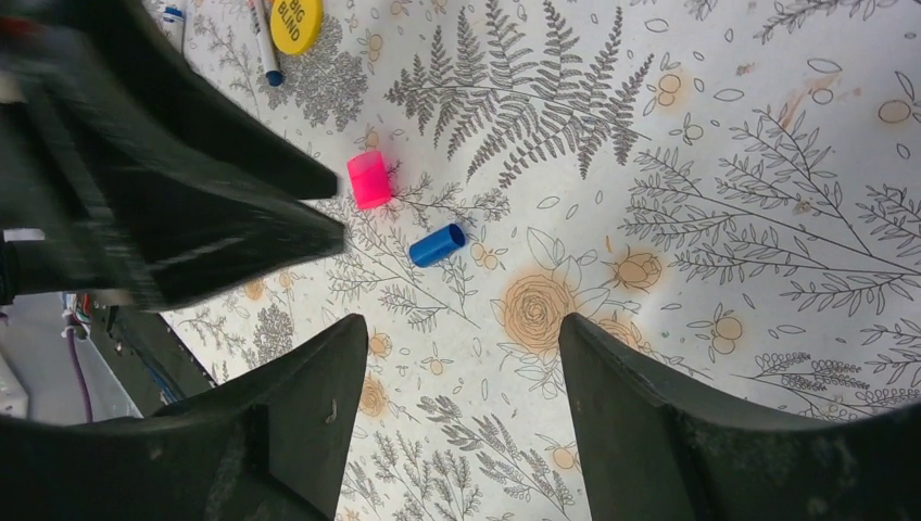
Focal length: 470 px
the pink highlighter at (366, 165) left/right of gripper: left
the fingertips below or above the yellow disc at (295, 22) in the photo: below
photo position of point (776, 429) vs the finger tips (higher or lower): lower
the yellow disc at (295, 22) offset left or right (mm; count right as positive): -118
